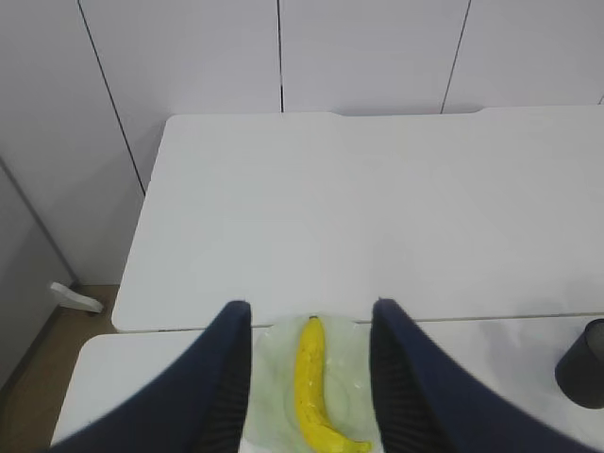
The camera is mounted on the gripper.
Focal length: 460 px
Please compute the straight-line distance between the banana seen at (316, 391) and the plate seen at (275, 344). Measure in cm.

9.5 cm

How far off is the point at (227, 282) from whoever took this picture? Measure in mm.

789 mm

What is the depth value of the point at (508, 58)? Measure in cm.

106.3 cm

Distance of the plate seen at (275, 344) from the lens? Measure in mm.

690 mm

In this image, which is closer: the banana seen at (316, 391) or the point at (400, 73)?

the banana seen at (316, 391)

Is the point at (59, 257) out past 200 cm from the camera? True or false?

false

